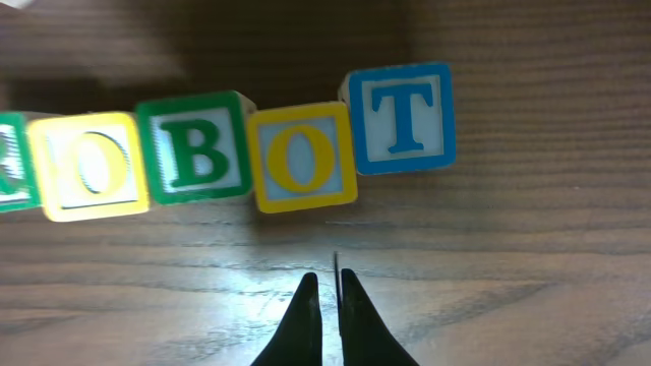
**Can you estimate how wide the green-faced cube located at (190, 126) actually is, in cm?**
2.9cm.

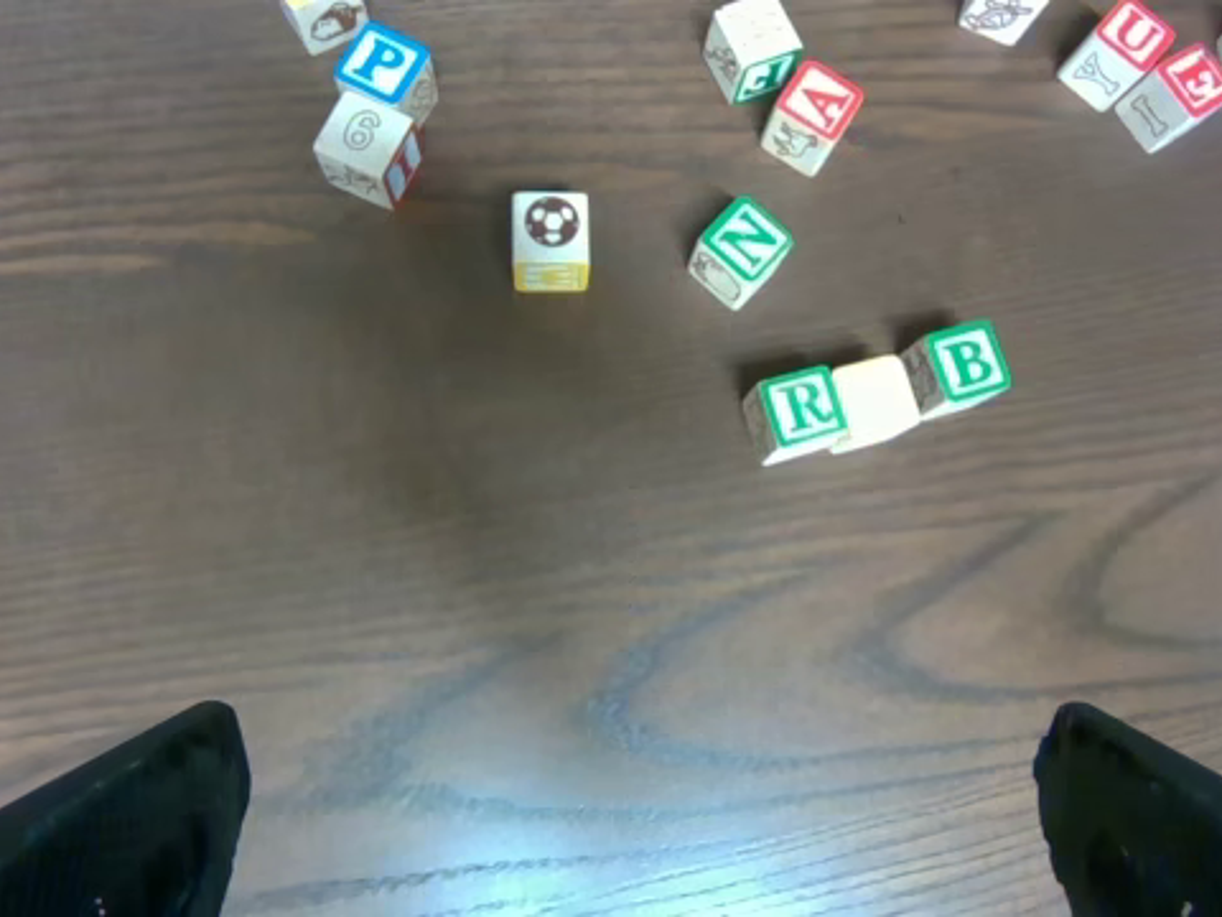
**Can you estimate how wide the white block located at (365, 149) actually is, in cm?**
3.9cm.

